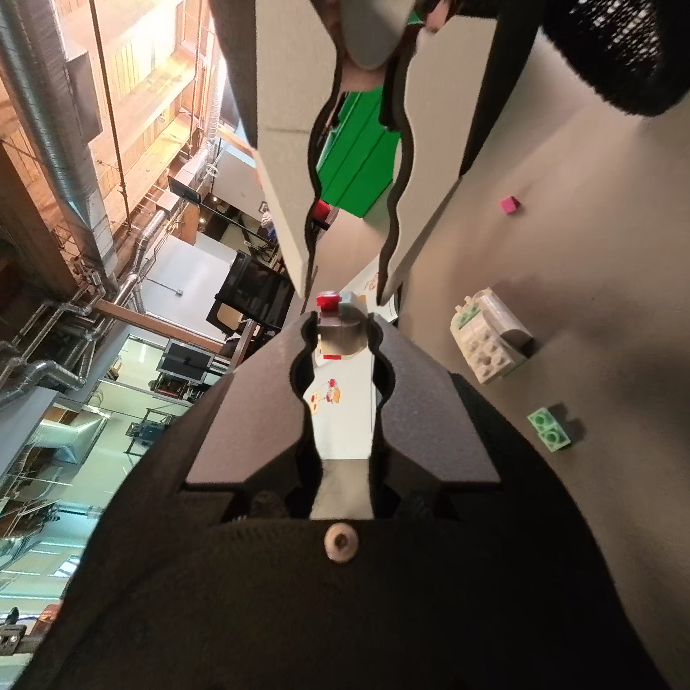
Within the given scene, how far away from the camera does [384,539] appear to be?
0.051 metres

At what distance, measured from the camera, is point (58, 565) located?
4783 mm

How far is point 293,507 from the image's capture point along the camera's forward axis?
0.243 metres

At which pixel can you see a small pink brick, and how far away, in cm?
(509,205), 19.0 cm

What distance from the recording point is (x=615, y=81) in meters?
0.134

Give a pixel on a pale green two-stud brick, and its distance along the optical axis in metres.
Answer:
(548, 429), 0.119 metres

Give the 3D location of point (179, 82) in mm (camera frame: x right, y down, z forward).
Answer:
(-2747, -4367, 4815)

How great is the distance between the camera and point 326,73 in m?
0.092

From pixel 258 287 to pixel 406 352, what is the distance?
226.3 cm

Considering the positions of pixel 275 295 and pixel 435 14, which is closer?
pixel 435 14

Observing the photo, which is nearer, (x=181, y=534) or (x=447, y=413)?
(x=181, y=534)

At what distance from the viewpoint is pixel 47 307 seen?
3.967 m

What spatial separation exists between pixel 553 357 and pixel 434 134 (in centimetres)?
10.7

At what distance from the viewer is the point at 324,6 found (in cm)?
9.5

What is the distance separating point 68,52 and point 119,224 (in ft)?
10.778

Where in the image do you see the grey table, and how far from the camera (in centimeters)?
(560,261), 14.9 centimeters

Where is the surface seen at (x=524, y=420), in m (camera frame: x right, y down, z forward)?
(0.082, 0.035, 0.133)

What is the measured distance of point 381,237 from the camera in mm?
393

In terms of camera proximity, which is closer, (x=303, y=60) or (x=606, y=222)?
(x=303, y=60)

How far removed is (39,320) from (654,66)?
589.8 cm
